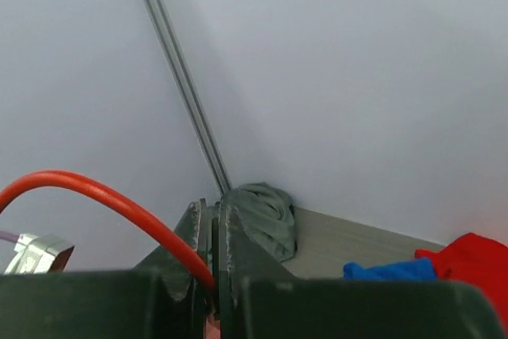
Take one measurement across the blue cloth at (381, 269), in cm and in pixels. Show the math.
Actual size ≈ 15.1 cm
Edges: (344, 269), (433, 269)
Size in pixels = 433 − 344 = 89 px
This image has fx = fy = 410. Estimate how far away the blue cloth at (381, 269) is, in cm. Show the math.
Depth = focal length × actual size ÷ size in pixels = 410 × 15.1 ÷ 89 = 69.6 cm
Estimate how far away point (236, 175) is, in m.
1.085
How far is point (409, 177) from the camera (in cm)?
75.0
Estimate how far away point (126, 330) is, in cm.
3.2
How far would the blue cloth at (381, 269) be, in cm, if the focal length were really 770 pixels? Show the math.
Depth = focal length × actual size ÷ size in pixels = 770 × 15.1 ÷ 89 = 130.6 cm
